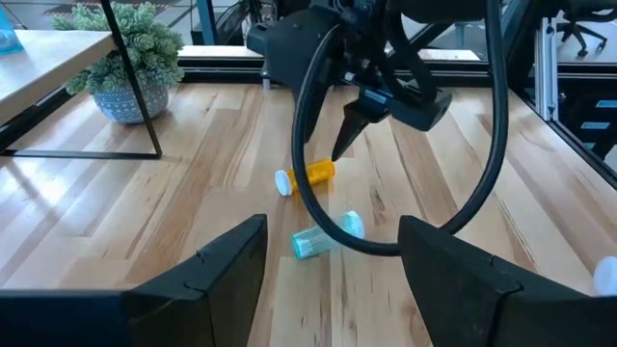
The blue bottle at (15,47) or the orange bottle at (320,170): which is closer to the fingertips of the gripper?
the orange bottle
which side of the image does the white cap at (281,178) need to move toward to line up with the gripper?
right
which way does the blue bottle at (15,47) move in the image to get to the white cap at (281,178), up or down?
down
